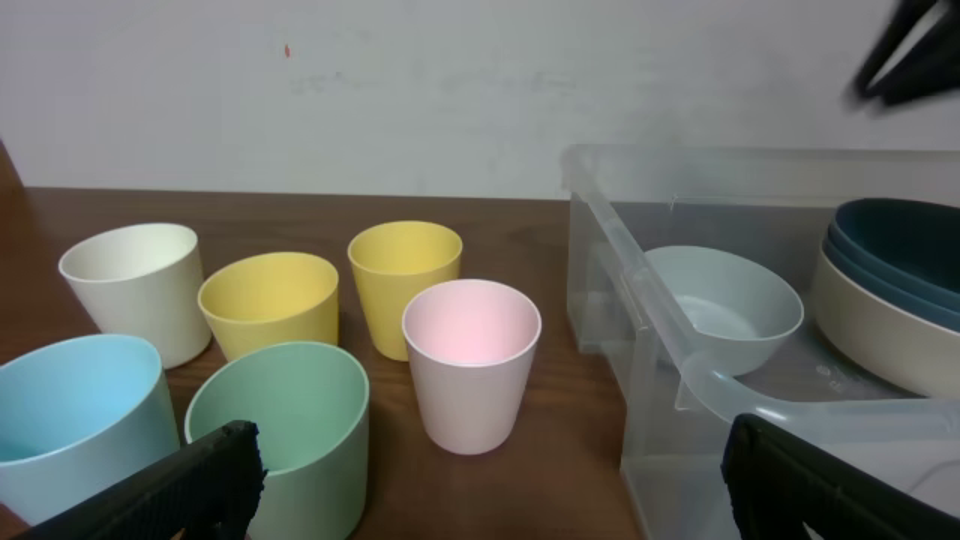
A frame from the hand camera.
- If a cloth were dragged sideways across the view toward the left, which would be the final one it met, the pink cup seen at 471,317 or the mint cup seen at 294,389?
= the mint cup
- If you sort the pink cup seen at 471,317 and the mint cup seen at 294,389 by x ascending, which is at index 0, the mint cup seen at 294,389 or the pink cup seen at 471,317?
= the mint cup
